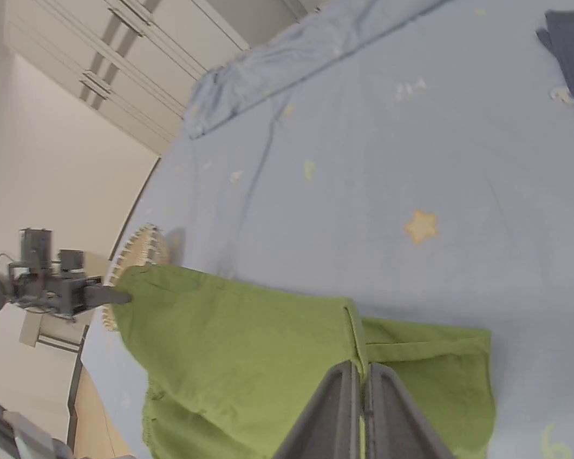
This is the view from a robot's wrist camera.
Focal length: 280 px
camera-to-surface at (402, 166) distance (centimeters): 31.0
depth at the surface at (546, 302) (centimeters): 15.0
depth of the surface at (299, 189) (centimeters): 43.1
true distance the surface at (474, 402) to the surface at (422, 385) (centimeters): 3.9
the surface at (379, 89) range from camera (centimeters): 41.1
the surface at (474, 402) depth (from camera) (centimeters): 14.2
